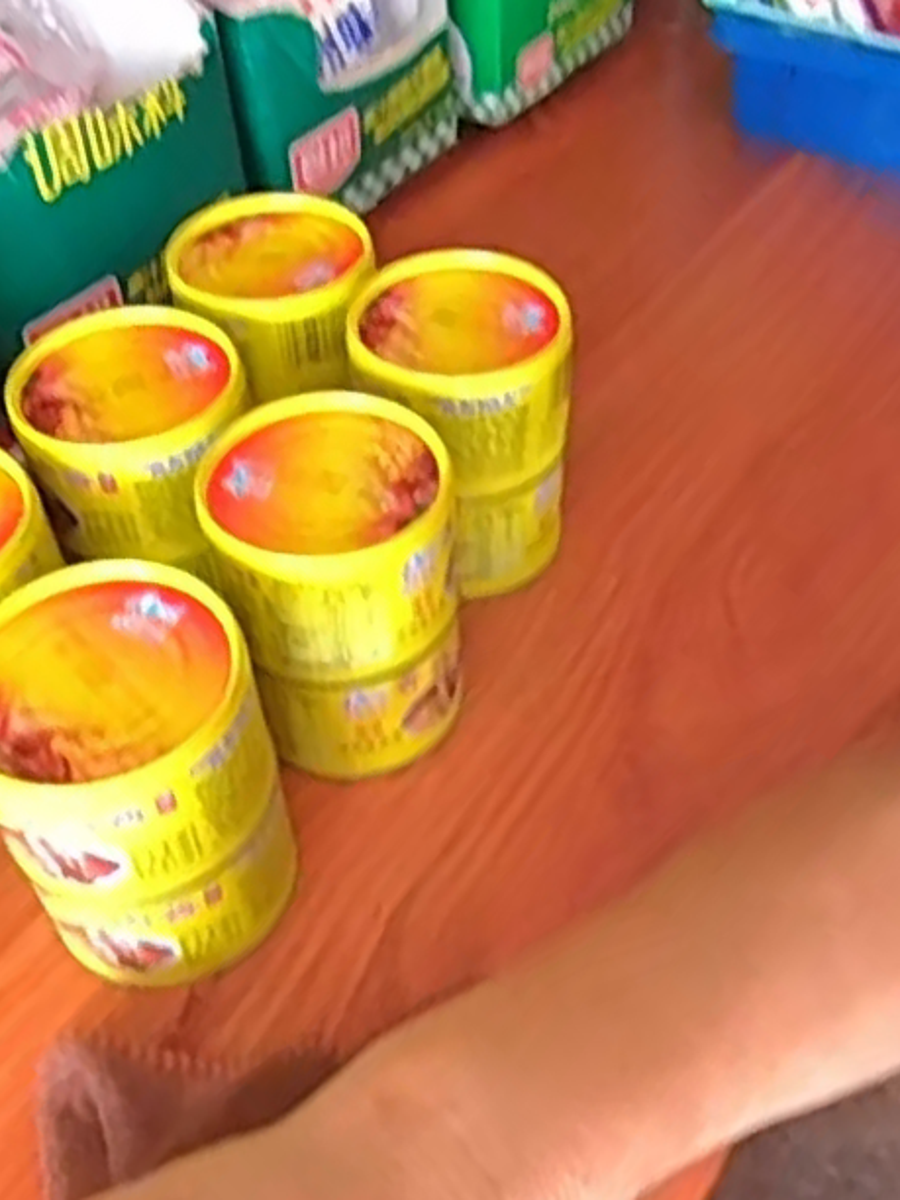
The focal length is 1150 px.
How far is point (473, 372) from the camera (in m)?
0.363
